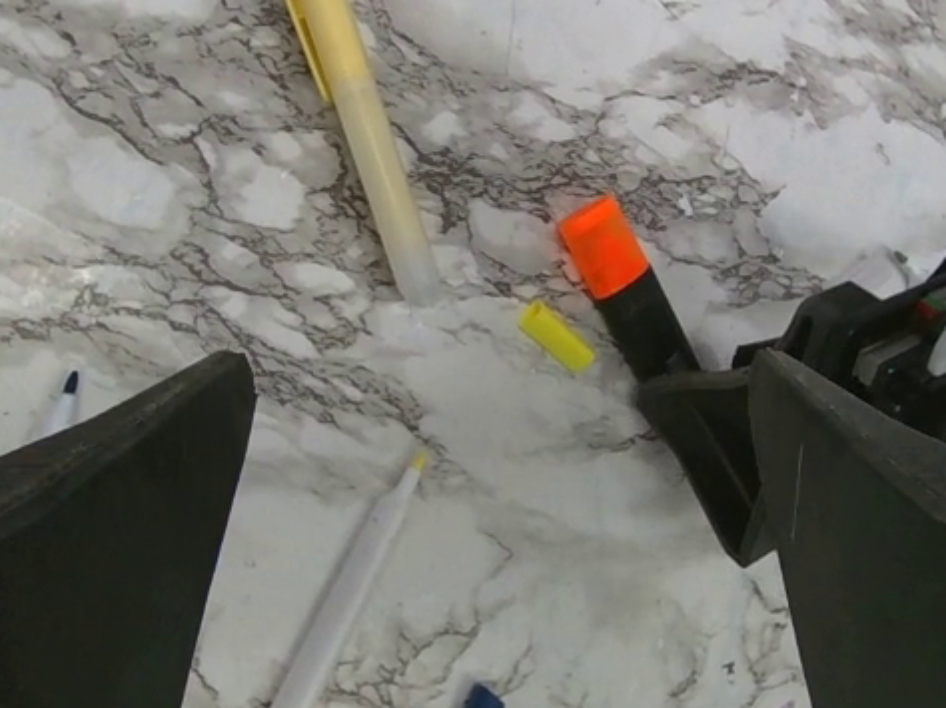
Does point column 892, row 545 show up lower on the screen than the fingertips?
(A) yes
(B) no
(A) yes

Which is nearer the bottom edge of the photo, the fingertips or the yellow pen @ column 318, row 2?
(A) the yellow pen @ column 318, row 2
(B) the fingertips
(B) the fingertips

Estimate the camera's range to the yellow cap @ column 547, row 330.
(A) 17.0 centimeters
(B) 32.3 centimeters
(B) 32.3 centimeters

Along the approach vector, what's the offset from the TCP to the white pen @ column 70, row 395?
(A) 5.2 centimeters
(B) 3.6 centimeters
(A) 5.2 centimeters

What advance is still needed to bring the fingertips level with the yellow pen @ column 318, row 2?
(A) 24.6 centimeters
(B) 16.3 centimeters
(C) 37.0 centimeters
(B) 16.3 centimeters

